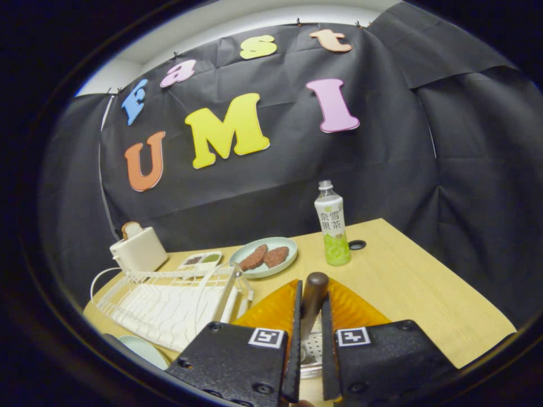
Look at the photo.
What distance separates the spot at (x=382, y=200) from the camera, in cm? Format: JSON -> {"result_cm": 65.3}
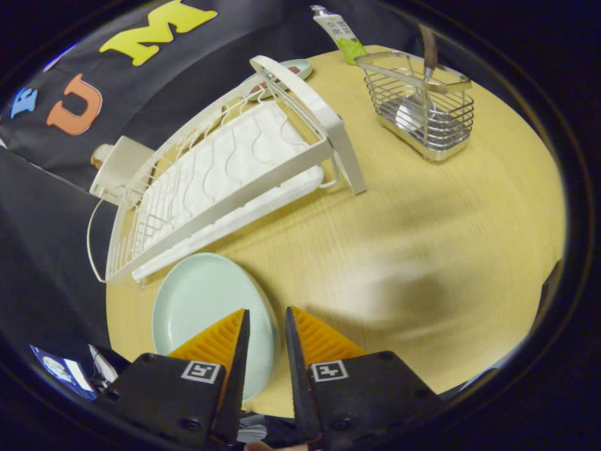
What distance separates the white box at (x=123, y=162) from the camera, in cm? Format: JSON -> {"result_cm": 35.4}
